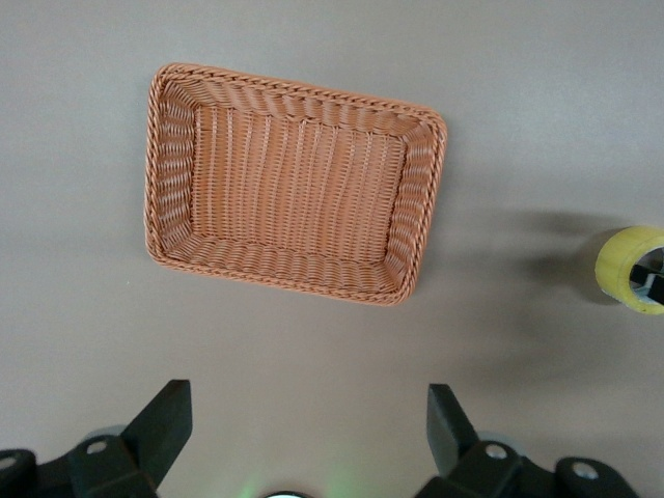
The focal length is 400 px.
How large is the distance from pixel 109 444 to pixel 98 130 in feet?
1.735

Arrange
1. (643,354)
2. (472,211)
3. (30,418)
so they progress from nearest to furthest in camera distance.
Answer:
(472,211) < (643,354) < (30,418)

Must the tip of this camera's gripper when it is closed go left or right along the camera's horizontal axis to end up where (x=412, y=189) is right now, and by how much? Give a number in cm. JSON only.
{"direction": "right", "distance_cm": 10.7}

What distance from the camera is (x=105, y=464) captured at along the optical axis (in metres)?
0.098

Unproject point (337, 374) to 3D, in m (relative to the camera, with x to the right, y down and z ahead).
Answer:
(0.004, 0.183, 0.612)

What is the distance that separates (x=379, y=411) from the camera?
0.628m

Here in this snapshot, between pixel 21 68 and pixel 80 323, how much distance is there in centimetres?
35.0

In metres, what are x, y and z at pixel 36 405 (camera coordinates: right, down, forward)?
(-0.476, 0.242, 0.636)

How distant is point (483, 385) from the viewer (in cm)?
61.2

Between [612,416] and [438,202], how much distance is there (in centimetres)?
44.6

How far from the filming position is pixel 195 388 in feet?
2.043

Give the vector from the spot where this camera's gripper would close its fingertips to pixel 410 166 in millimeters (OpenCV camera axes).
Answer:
(106, -173, 346)

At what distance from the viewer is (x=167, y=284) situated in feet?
1.897

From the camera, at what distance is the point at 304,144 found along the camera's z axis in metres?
0.518

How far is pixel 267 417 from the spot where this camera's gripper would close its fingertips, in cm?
51.9

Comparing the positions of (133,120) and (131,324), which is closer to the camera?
(133,120)

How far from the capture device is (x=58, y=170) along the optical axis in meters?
0.536

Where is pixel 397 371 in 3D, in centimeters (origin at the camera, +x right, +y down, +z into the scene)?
(9.5, 18.0, 60.9)

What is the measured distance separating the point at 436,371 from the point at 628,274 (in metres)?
0.288

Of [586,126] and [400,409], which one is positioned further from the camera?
[400,409]

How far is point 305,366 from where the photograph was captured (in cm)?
60.9

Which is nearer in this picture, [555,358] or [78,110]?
[78,110]

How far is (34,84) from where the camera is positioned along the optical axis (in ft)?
1.664

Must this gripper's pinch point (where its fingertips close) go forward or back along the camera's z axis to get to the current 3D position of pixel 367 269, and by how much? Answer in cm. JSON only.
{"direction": "forward", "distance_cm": 38.6}

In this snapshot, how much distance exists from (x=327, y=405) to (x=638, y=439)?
497 millimetres

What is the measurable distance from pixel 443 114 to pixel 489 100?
59 millimetres

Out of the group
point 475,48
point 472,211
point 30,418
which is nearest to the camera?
point 475,48
